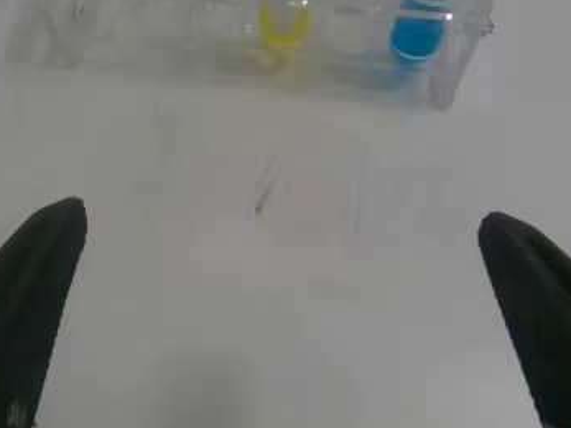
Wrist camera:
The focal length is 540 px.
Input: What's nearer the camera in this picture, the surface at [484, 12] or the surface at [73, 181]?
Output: The surface at [73, 181] is closer to the camera.
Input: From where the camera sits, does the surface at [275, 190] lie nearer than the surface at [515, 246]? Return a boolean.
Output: false
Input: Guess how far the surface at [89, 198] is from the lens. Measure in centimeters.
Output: About 30.1 centimetres.
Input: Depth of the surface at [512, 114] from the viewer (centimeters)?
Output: The depth is 33.1 centimetres.
